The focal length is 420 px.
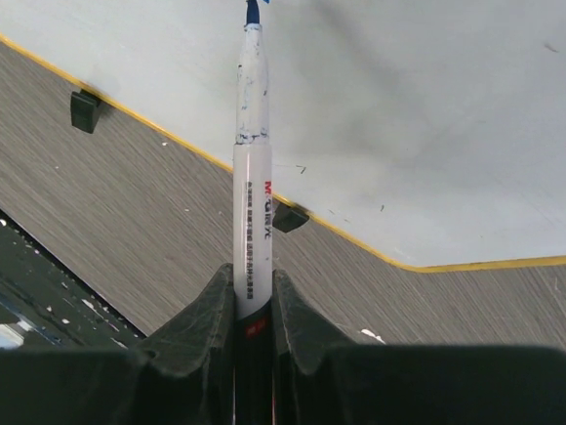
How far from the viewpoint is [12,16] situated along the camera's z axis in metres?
0.196

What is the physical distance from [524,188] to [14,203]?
31.2cm

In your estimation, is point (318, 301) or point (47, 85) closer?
point (47, 85)

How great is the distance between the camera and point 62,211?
29.7 centimetres

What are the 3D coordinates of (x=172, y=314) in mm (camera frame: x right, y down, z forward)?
(-91, 83, 340)

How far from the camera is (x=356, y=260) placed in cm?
32.3

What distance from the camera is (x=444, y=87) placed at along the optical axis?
4.96 inches

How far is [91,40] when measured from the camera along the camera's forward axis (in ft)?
0.604

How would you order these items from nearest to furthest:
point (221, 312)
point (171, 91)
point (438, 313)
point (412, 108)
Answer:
point (221, 312) < point (412, 108) < point (171, 91) < point (438, 313)

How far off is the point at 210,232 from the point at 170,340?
23.0 centimetres

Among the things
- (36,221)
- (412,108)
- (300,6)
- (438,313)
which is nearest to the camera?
(300,6)

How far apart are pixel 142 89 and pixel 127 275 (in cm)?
16.6

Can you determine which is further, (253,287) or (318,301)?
(318,301)

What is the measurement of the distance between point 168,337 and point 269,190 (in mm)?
45

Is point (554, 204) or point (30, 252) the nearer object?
point (554, 204)

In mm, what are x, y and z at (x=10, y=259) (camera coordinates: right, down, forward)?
(-210, 36, 312)

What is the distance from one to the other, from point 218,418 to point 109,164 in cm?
24.6

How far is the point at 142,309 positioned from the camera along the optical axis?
0.337 meters

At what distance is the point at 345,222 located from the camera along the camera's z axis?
259mm

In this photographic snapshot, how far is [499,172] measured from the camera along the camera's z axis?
0.153 metres

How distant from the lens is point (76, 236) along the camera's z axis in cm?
30.6

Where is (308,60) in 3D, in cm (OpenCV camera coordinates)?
(0.8, -4.9, 13.9)

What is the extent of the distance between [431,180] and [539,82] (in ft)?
0.220
